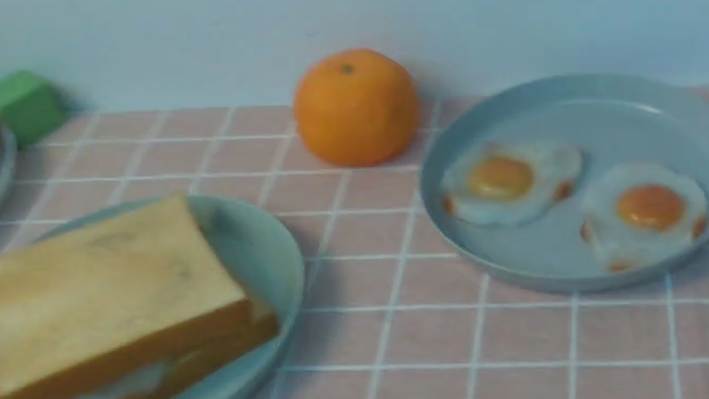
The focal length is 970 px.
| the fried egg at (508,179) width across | 0.078 meters |
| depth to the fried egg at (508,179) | 0.558 meters |
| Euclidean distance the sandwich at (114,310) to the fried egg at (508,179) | 0.224 meters |
